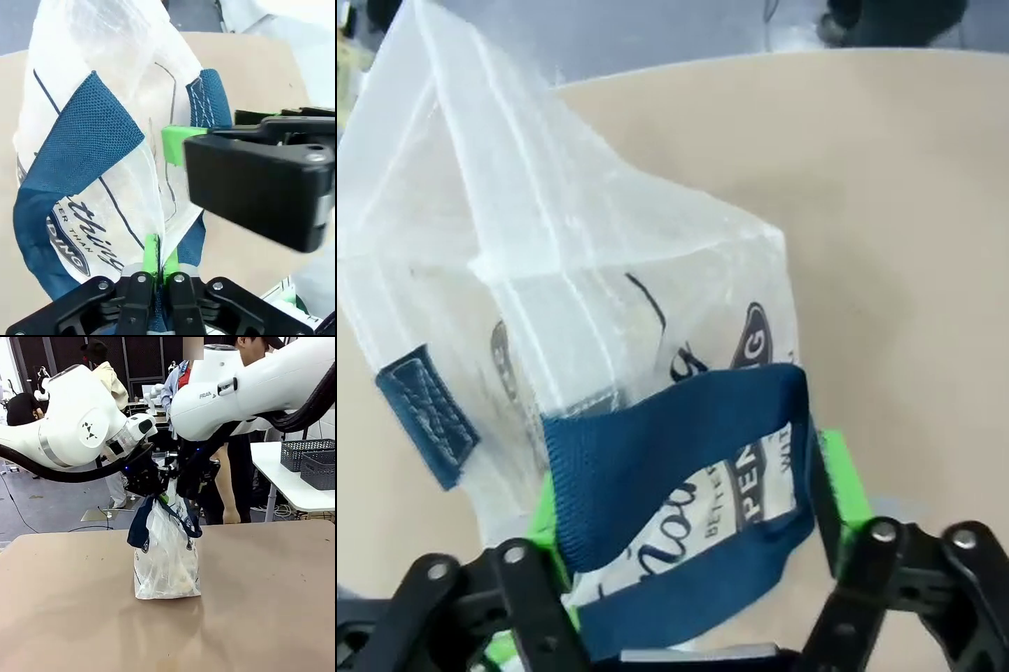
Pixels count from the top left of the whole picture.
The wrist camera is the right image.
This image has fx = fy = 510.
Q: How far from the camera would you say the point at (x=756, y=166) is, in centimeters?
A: Somewhere near 39.1 cm.
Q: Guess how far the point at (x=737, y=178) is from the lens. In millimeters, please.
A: About 399 mm.
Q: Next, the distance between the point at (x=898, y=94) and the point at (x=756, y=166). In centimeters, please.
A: I get 13.2 cm.
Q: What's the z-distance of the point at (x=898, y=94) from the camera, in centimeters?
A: About 34.6 cm.
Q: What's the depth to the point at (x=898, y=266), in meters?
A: About 0.355 m.
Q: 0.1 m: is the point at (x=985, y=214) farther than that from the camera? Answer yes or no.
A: Yes.
